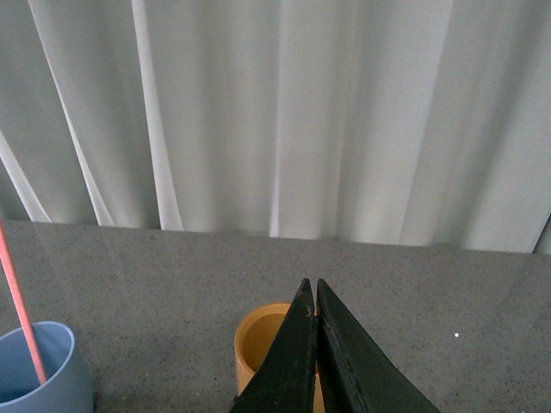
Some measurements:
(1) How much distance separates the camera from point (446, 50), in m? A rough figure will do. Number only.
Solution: 0.41
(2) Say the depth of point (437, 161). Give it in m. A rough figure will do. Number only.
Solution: 0.50
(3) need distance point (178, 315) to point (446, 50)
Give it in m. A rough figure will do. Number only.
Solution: 0.48
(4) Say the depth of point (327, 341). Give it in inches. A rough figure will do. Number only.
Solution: 3
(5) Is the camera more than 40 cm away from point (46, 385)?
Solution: No
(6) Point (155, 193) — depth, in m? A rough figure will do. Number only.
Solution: 0.62
